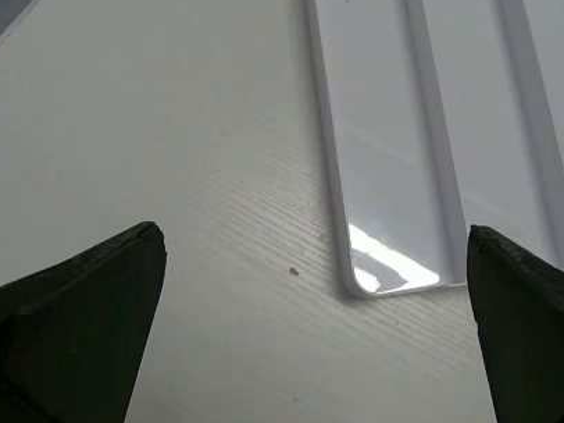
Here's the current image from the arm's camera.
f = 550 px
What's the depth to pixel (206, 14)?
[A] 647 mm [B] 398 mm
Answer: B
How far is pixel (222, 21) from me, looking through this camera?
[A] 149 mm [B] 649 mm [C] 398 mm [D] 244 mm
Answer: C
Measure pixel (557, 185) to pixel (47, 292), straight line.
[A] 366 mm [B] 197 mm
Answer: A
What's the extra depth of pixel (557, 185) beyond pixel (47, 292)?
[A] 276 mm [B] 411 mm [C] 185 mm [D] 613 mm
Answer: A
